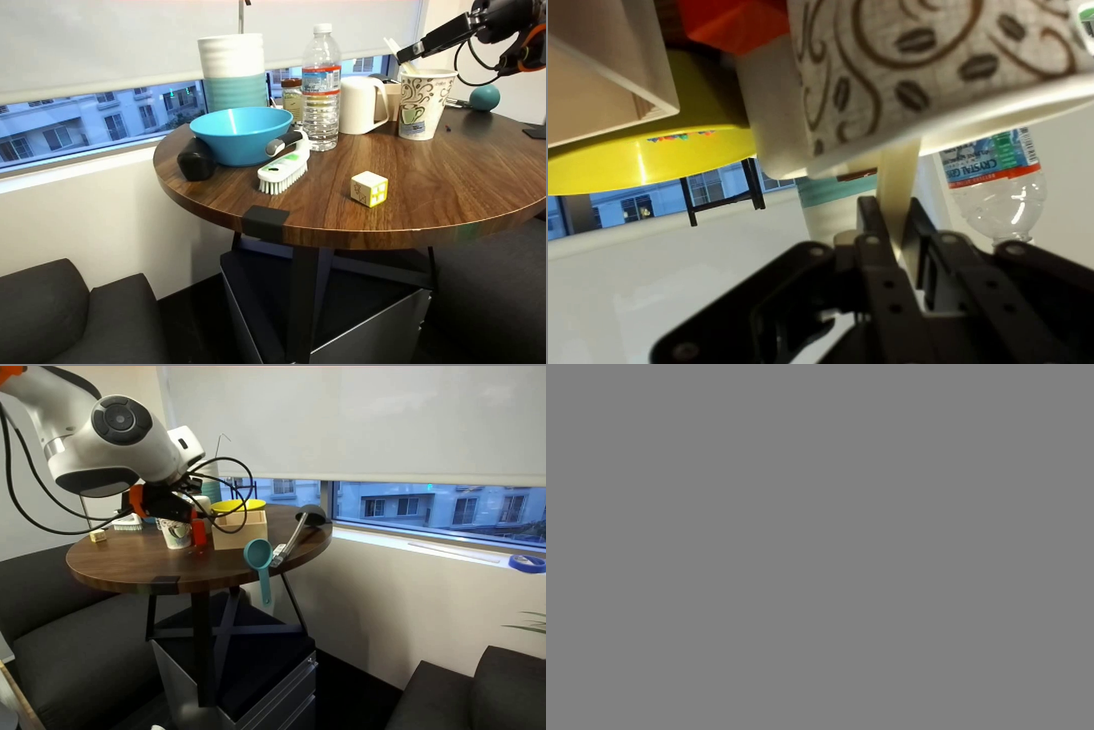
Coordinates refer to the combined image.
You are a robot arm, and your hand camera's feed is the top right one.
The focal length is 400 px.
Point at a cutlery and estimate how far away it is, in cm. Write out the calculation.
Position in the image: (899, 172)
Endpoints: (876, 194), (910, 199)
Size in the image = sqrt((910 - 876)^2 + (199 - 194)^2) = 34 px
Real size ≈ 1.2 cm
Distance from the camera = focal length * real size / size in the image = 400 * 1.2 / 34 = 14.1 cm
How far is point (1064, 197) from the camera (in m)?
1.332
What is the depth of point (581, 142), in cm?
20.8
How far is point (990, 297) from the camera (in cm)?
9.3
